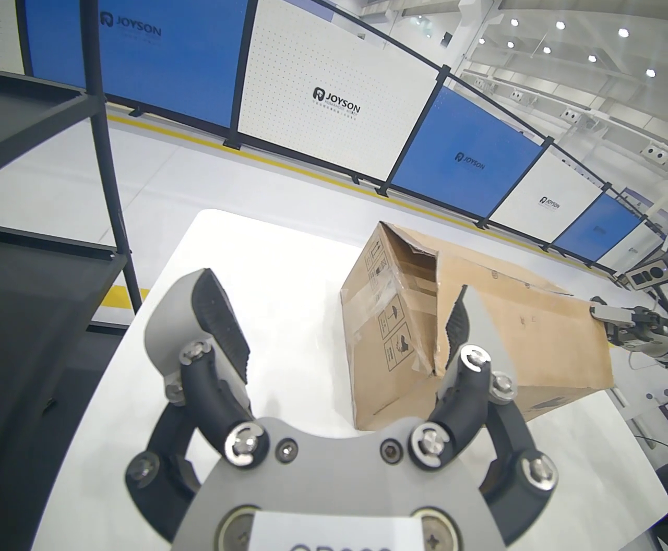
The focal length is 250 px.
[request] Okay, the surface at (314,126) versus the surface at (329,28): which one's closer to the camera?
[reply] surface at (329,28)
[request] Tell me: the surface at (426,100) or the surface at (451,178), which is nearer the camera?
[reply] surface at (426,100)
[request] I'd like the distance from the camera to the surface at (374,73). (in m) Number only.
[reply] 1.9
